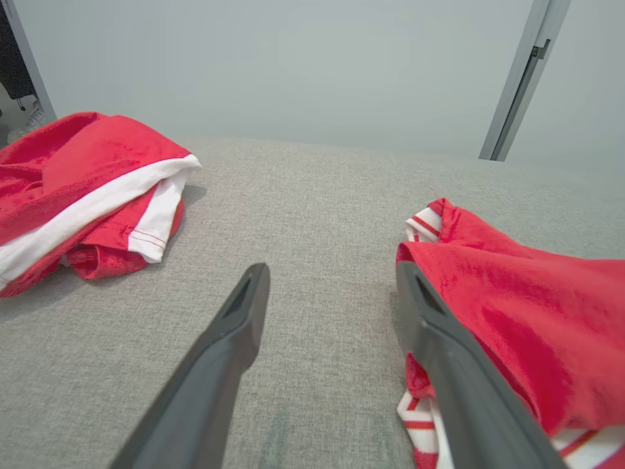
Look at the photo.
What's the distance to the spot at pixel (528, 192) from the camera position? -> 32.3 centimeters
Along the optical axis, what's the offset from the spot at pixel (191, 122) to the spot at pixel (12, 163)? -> -44.3 centimeters
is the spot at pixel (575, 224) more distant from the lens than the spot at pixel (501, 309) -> Yes
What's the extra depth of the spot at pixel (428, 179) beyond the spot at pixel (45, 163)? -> 8.2 centimeters
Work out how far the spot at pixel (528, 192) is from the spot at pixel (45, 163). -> 44.3 centimeters
